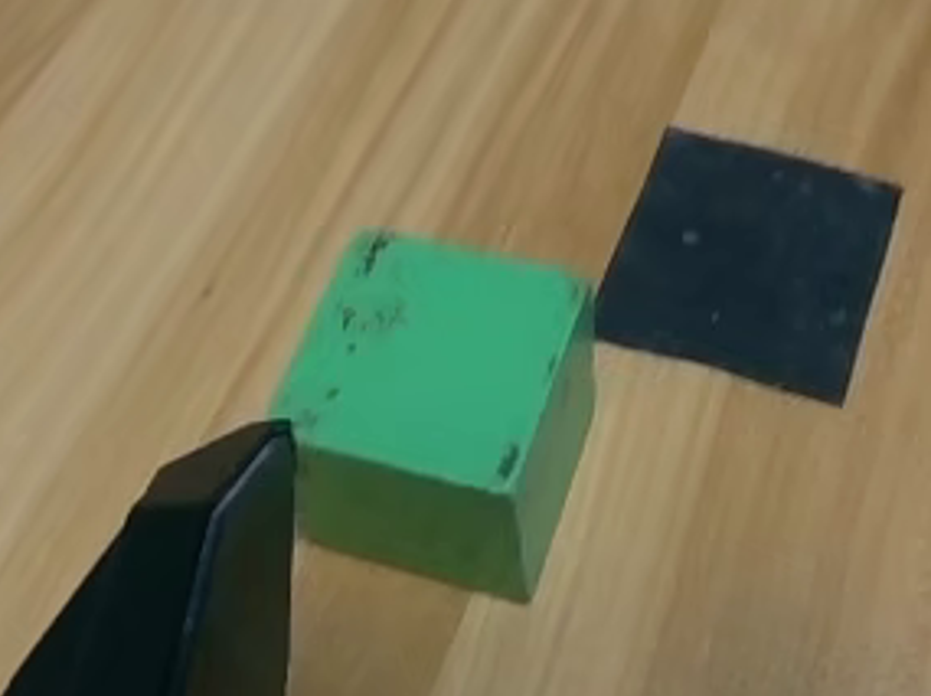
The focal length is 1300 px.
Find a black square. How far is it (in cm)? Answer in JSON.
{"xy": [749, 253], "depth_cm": 24.9}
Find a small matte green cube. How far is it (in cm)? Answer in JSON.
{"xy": [439, 390], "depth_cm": 18.9}
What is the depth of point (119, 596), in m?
0.09
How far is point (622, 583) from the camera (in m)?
0.21
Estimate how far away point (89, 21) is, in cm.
29.6
